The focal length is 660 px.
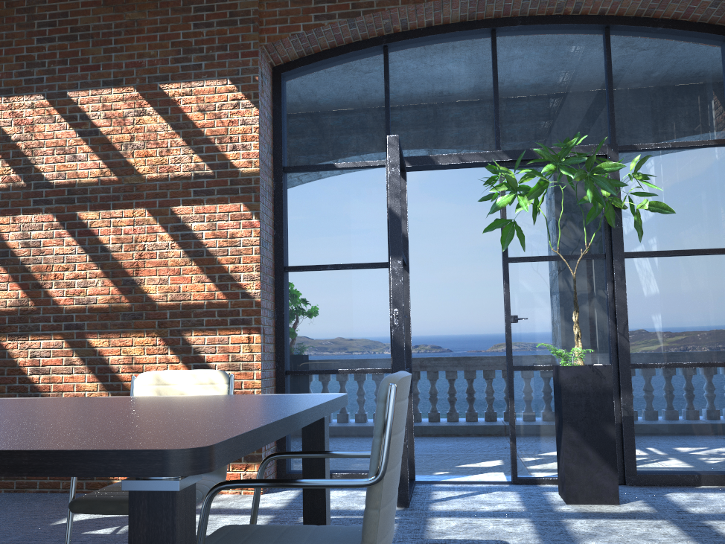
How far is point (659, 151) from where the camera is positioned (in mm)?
5074

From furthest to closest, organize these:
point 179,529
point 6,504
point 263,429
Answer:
point 6,504 → point 263,429 → point 179,529

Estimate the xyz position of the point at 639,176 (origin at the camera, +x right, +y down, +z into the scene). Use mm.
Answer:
(1871, -643, 4507)

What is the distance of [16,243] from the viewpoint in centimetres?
517

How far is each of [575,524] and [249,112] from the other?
3.61m

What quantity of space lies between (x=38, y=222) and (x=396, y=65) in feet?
10.2

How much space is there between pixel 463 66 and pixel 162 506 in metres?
4.75

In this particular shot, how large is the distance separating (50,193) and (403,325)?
2998mm

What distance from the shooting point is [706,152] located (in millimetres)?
5029

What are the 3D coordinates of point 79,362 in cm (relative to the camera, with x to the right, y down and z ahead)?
(-215, 69, 498)

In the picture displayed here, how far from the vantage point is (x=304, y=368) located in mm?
5225

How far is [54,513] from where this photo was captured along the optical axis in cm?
422

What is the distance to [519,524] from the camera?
146 inches

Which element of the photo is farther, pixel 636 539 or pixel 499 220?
pixel 499 220

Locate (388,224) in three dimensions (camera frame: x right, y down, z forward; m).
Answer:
(0.20, -0.37, 5.20)

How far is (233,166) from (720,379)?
12.9 ft

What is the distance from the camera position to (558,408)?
4.39 meters

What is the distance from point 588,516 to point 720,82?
3.41 metres

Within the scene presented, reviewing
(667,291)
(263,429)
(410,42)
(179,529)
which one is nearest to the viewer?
(179,529)

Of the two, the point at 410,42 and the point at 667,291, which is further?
the point at 410,42

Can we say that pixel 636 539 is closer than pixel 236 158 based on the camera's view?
Yes

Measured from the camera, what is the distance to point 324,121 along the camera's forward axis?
17.9 ft

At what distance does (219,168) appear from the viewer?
16.5 feet
